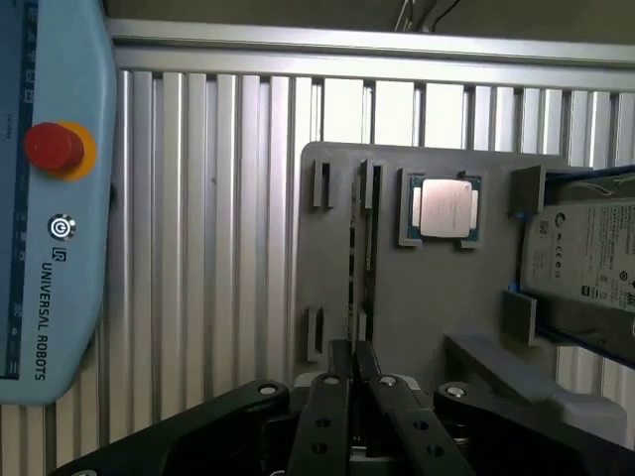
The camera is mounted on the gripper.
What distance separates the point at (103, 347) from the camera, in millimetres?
approximately 299 millimetres
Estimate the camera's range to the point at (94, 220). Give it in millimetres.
approximately 253 millimetres
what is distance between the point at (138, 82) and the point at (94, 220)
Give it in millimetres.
approximately 113 millimetres
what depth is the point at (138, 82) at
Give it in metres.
approximately 0.292 metres
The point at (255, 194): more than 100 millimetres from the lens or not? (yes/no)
yes
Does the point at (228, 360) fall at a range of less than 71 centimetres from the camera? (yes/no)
yes
